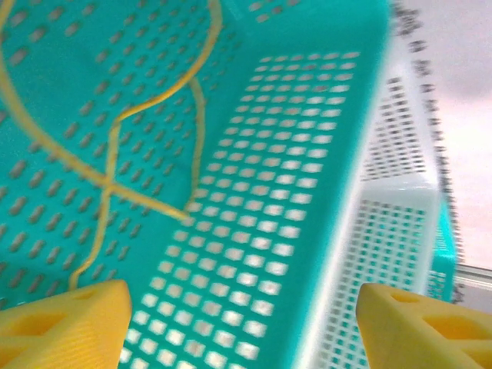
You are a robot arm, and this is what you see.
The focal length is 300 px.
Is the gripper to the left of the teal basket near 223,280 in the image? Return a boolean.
false

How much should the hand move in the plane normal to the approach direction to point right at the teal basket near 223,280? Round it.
1 centimeter left / 5 centimeters down

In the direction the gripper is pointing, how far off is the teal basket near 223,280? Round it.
6 centimeters

